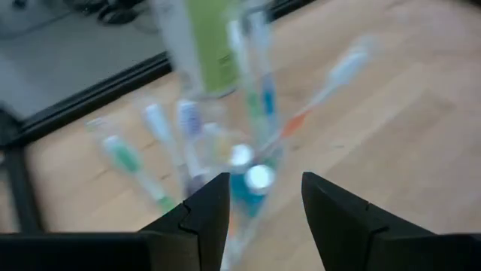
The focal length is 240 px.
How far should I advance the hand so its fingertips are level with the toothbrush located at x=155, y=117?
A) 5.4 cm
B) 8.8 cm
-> B
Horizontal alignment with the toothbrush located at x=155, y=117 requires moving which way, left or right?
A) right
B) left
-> B
